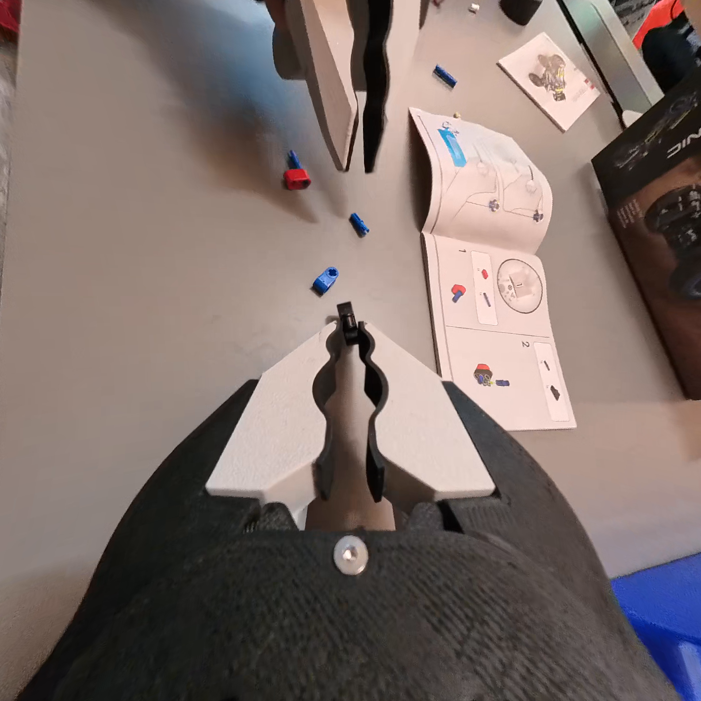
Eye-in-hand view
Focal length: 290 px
Going by depth from the camera, is point <391, 388> the nearer one relative to point <560, 90>?
=> yes
In terms of distance to the camera, which is greater: point <470, 636> or point <665, 78>?
=> point <665, 78>
Point <693, 318> vs point <413, 330>, which is nearer the lens?
=> point <413, 330>
How far is point <391, 388> from point <470, 636> (cm)?
=> 6cm
What's the depth to point <14, 392> (cm)?
=> 11cm
